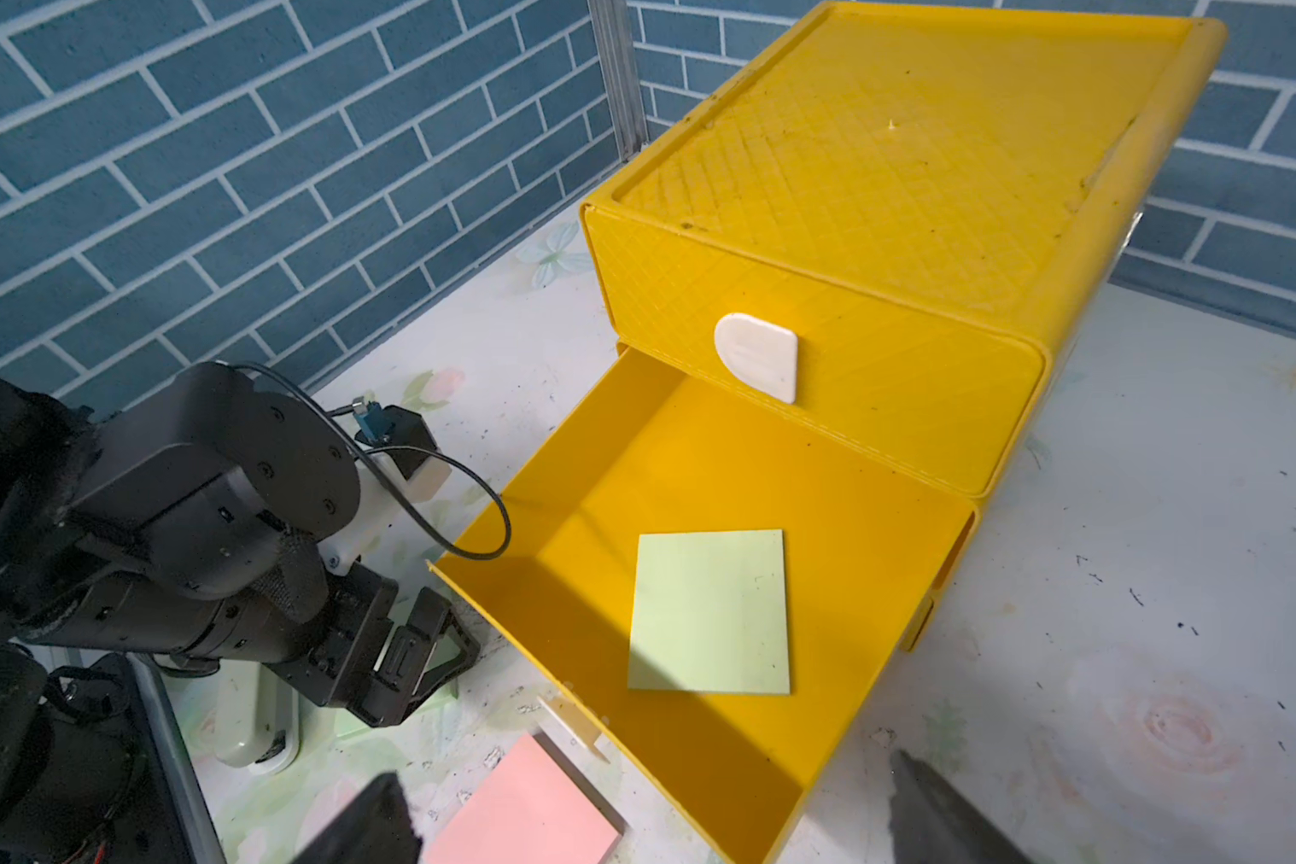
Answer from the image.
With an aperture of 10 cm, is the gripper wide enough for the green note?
yes
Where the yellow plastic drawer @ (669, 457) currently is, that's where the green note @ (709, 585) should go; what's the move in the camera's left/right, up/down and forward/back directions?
left: 1.8 cm, up: 6.1 cm and forward: 4.8 cm
